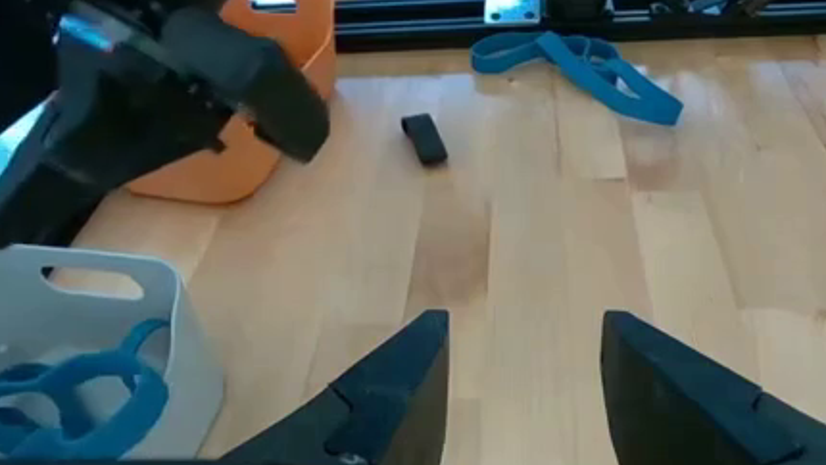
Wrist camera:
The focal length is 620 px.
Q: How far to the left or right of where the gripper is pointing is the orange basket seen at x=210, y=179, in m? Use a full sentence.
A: The side offset from the fingertips to the orange basket seen at x=210, y=179 works out to 0.187 metres to the left.
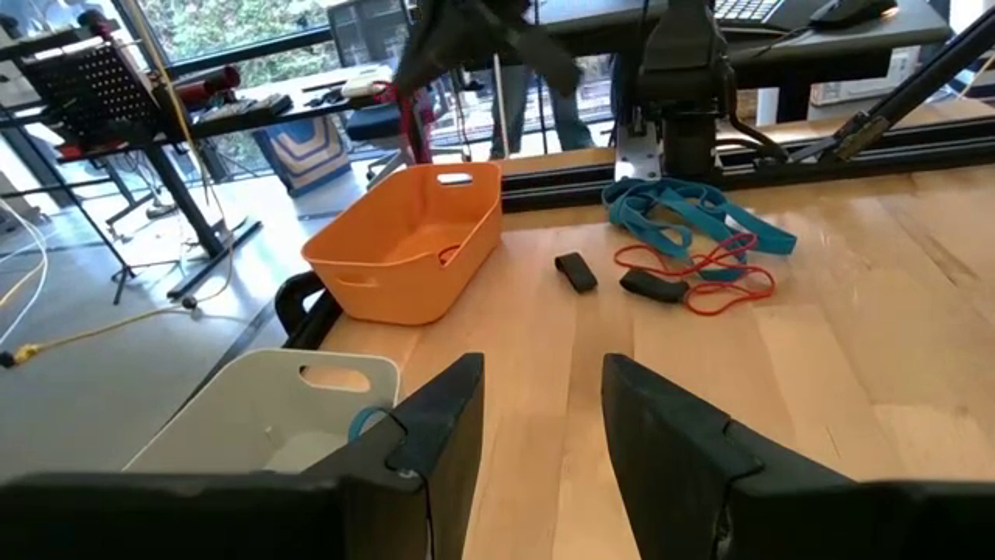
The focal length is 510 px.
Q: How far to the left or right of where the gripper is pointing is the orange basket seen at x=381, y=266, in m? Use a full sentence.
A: The side offset from the fingertips to the orange basket seen at x=381, y=266 works out to 0.112 metres to the left.
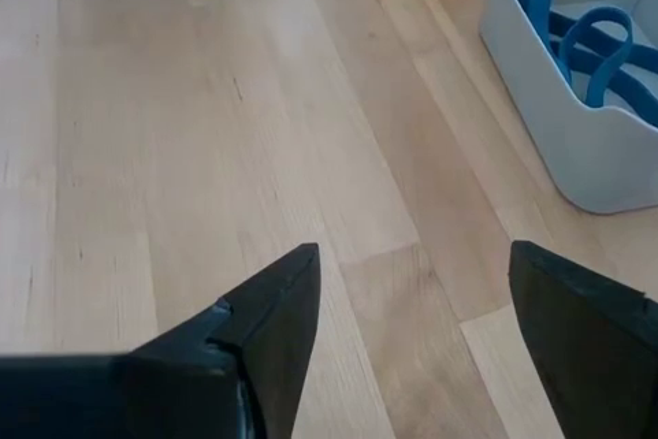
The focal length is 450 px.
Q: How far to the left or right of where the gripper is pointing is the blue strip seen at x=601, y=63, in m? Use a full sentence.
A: The side offset from the fingertips to the blue strip seen at x=601, y=63 works out to 0.150 metres to the right.
